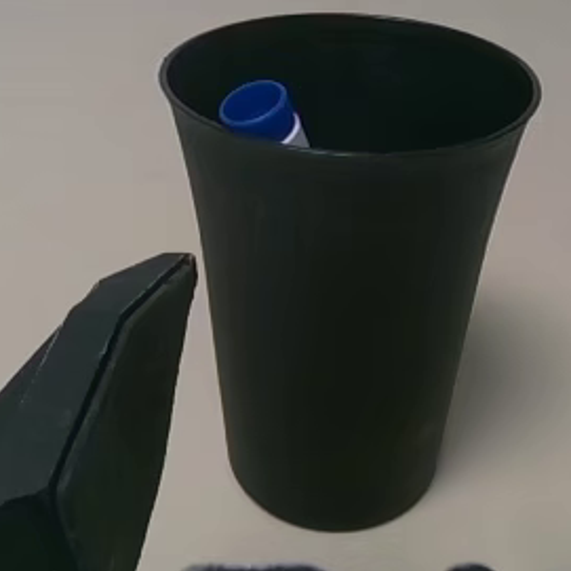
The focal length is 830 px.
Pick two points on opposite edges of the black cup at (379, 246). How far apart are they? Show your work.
True span ≈ 13.1 cm
Endpoints: (337, 15), (424, 492)
Span in the image = √((424 - 337)² + (492 - 15)²) = 485 px
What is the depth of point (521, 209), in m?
0.370
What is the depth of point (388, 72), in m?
0.223
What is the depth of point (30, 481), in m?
0.079
